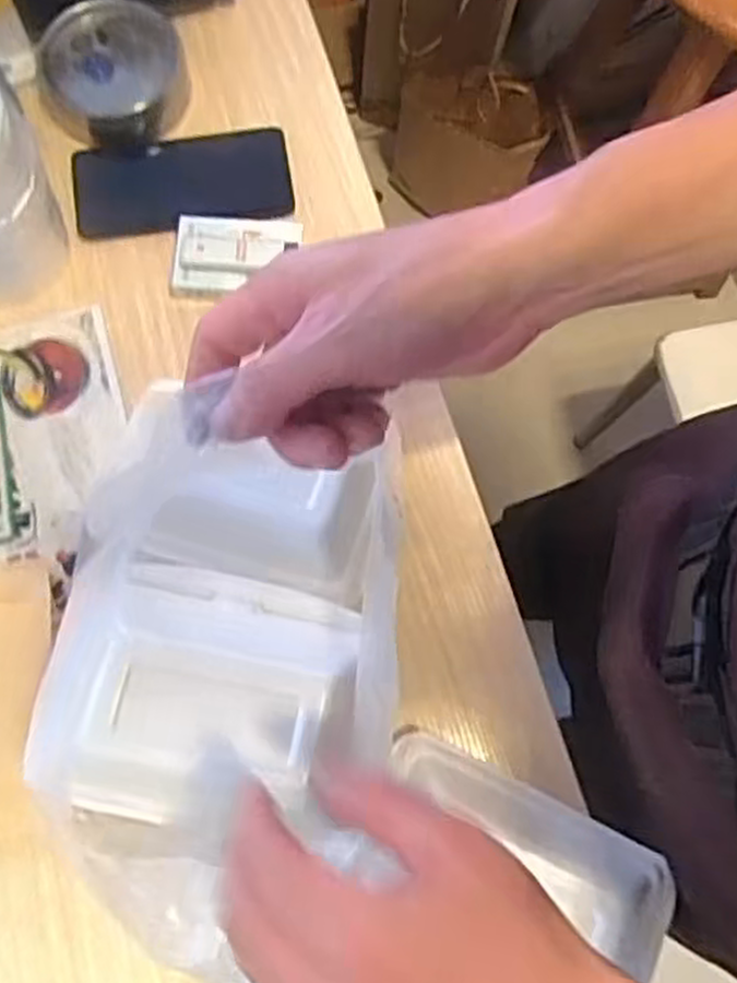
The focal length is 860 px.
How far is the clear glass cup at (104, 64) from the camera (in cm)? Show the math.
Edges: (36, 73), (187, 73)
Real size ≈ 11.5 cm
Size in the image = 187 - 36 = 151 px
Distance = focal length × real size / size in the image = 860 × 11.5 / 151 = 65.5 cm
